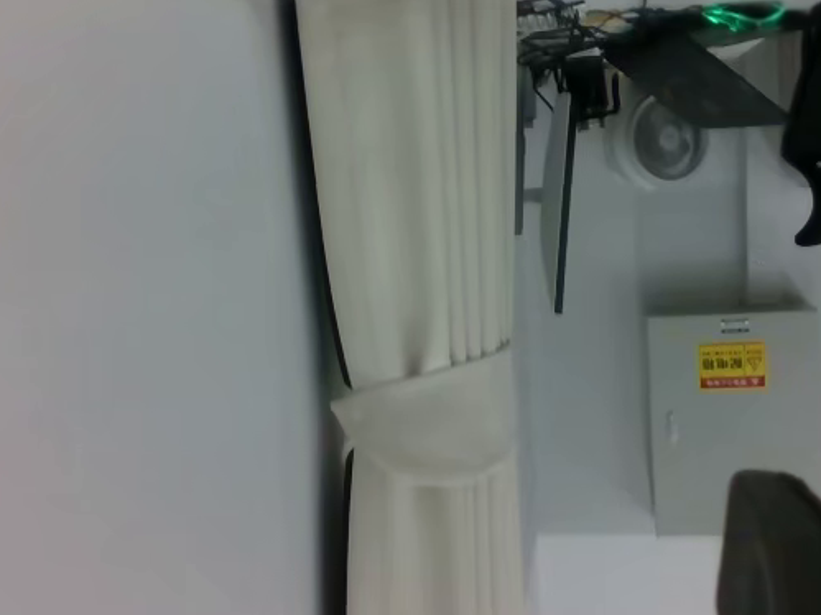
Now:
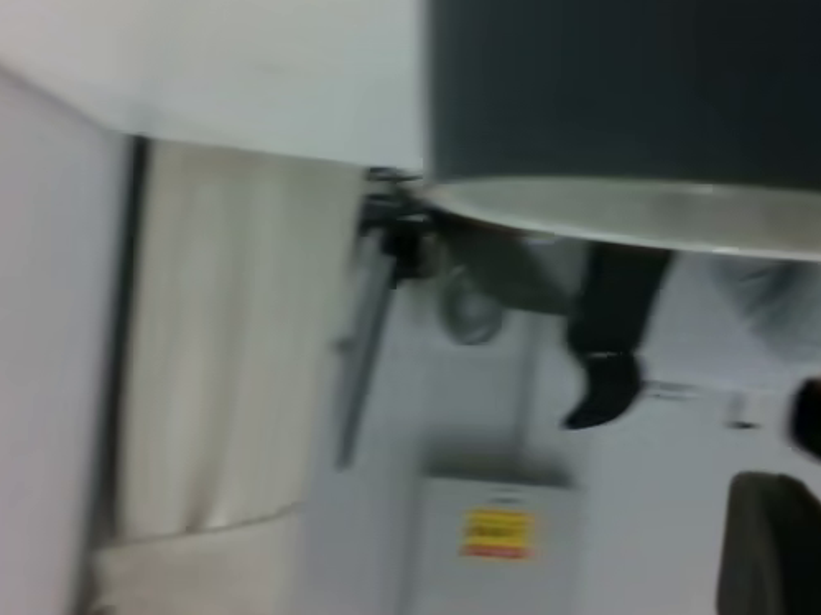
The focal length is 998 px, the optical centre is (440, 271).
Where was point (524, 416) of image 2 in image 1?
[742, 243]
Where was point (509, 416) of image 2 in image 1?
[726, 245]
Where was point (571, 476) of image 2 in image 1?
[807, 296]
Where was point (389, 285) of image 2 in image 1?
[572, 128]
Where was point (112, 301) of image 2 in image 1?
[296, 168]
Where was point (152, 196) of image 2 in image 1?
[312, 58]
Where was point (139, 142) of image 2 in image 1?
[288, 6]
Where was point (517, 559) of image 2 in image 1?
[757, 386]
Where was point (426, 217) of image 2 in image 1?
[599, 51]
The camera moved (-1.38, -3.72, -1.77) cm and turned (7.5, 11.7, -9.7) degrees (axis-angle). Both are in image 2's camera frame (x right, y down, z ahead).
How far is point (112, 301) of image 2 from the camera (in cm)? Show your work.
Match in image 1: (296, 168)
Lens distortion: small
Corrected for the turn = (296, 168) rotated by (-7.5, -11.7, 9.7) degrees = (91, 255)
Shift in y = 255 - 301 = -46 px
Pixels from centre = 255 - 271 = -16 px
Depth = (focal length · move down - pixels from centre · move ahead) / shift = (998 · (-3.72) - (-16) · (-1.77)) / (-46) = (-3712.56 - 28.32) / (-46) = -3740.88 / (-46) = 81.3 cm
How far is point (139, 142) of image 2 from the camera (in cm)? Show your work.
Match in image 1: (288, 6)
Lens distortion: small
Corrected for the turn = (288, 6) rotated by (-7.5, -11.7, 9.7) degrees = (116, 93)
Shift in y = 93 - 142 = -49 px
Pixels from centre = 93 - 271 = -178 px
Depth = (focal length · move down - pixels from centre · move ahead) / shift = (998 · (-3.72) - (-178) · (-1.77)) / (-49) = (-3712.56 - 315.06) / (-49) = -4027.62 / (-49) = 82.2 cm
